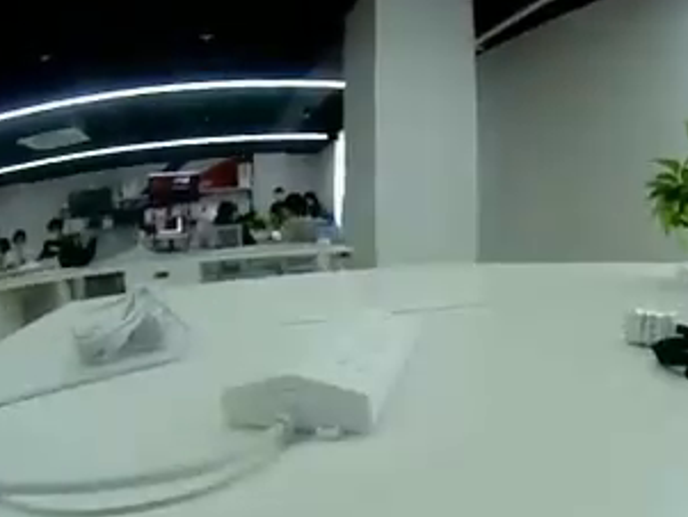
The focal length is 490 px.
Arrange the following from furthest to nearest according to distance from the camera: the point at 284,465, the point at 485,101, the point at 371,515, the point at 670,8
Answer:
the point at 485,101 → the point at 670,8 → the point at 284,465 → the point at 371,515

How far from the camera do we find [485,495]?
7.04 inches

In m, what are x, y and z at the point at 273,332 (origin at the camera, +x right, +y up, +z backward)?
(-0.077, -0.078, -0.517)

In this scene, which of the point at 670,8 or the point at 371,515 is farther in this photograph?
the point at 670,8

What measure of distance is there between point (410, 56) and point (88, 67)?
318.8 cm

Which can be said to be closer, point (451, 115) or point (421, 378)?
point (421, 378)

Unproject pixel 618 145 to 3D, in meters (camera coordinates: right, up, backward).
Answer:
(1.661, 0.778, -2.628)

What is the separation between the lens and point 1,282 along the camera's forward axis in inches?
85.49

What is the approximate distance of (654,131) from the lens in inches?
92.30

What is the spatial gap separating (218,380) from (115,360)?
13.3cm

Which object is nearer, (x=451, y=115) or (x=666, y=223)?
(x=666, y=223)

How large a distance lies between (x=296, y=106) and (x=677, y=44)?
407.1 cm

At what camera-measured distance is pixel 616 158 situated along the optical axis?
264.6 centimetres

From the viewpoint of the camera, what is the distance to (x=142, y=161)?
17.242ft

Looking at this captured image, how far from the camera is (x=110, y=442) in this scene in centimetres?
23.9

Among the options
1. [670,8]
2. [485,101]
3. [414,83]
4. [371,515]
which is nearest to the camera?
[371,515]

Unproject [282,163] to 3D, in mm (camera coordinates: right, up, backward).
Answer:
(-737, 1126, -5627)

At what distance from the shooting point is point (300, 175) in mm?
5677

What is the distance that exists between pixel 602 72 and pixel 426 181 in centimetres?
141.4

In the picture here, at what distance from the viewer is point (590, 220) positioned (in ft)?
9.452

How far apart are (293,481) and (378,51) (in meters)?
3.093

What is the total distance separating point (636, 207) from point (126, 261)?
9.422 feet

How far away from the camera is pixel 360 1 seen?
10.353ft
